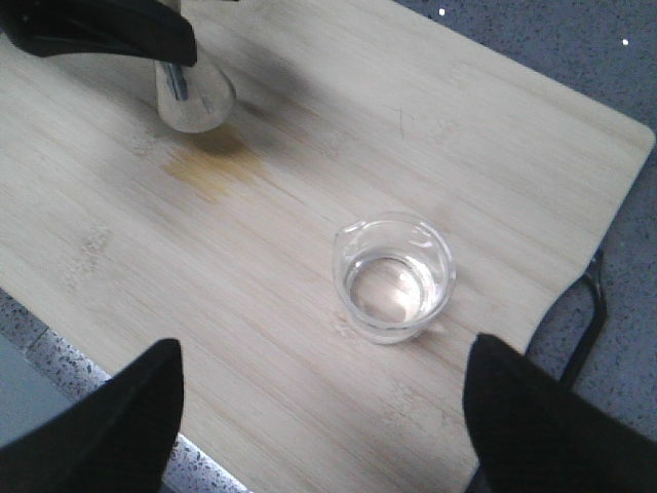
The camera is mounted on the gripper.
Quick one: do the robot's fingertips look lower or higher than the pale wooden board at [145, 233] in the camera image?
The robot's fingertips are lower in the camera image.

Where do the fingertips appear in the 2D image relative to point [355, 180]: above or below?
In the 2D image, the fingertips are below point [355, 180].

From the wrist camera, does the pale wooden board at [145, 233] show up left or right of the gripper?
Left, as far as I can tell.

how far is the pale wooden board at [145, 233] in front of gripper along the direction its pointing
16 centimetres along the approach axis.

